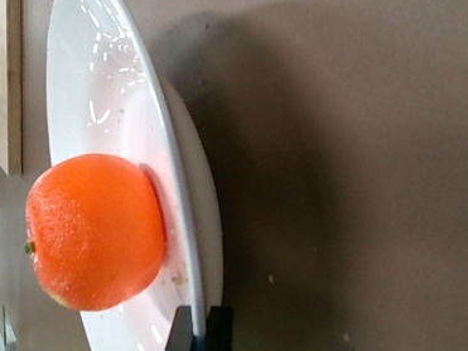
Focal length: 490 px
<question>Quick check: width of the orange @ (93, 217)?</question>
<answer>0.054 m</answer>
<question>the depth at the orange @ (93, 217)?</question>
<answer>0.192 m</answer>
<question>depth from camera for the plate</question>
<answer>0.255 m</answer>
